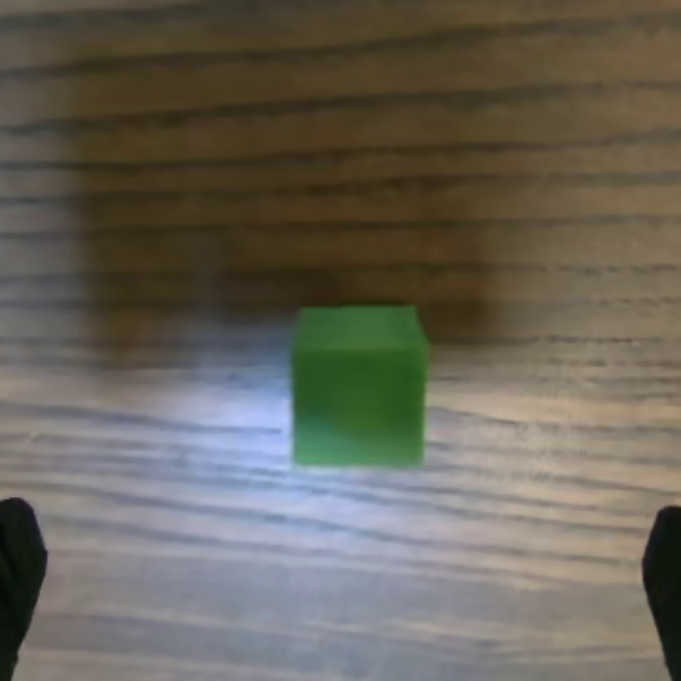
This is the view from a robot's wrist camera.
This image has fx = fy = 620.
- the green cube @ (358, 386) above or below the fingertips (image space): above
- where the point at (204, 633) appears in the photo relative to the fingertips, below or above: below
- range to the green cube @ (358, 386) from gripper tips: 0.030 m
